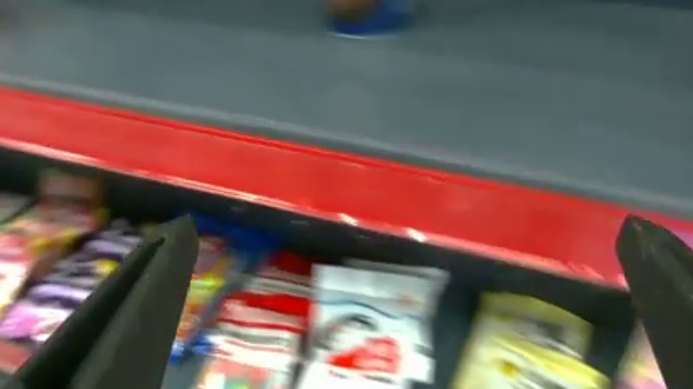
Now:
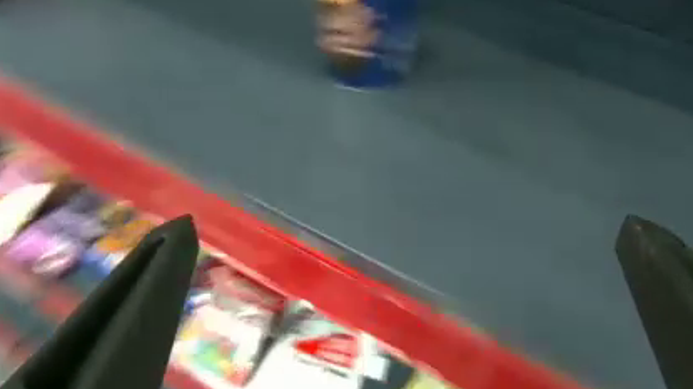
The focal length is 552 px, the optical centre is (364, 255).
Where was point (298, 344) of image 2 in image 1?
[332, 360]
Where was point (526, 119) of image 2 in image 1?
[541, 34]
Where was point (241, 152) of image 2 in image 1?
[267, 97]
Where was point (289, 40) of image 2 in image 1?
[282, 16]
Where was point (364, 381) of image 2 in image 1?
[412, 385]
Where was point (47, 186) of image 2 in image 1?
[29, 260]
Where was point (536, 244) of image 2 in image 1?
[602, 117]
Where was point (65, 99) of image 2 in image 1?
[65, 86]
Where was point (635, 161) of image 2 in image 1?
[660, 47]
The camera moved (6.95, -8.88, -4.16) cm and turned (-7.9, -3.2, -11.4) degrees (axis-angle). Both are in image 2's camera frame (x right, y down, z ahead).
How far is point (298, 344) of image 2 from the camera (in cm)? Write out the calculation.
In image 1: (332, 360)
Lens distortion: small
With the camera's turn undone = (332, 360) rotated by (7.9, 3.2, 11.4) degrees = (351, 278)
Shift in y = 278 - 344 = -66 px
Pixels from centre = 278 - 255 = 23 px
Depth = (focal length * move down - pixels from centre * move ahead) / shift = (552 * (-8.88) - 23 * (-4.16)) / (-66) = (-4901.76 - (-95.68)) / (-66) = -4806.08 / (-66) = 72.8 cm
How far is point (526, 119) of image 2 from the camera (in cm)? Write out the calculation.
In image 1: (541, 34)
Lens distortion: small
With the camera's turn undone = (541, 34) rotated by (7.9, 3.2, 11.4) degrees = (640, -19)
Shift in y = -19 - 119 = -138 px
Pixels from centre = -19 - 255 = -274 px
Depth = (focal length * move down - pixels from centre * move ahead) / shift = (552 * (-8.88) - (-274) * (-4.16)) / (-138) = (-4901.76 - 1139.84) / (-138) = -6041.6 / (-138) = 43.8 cm
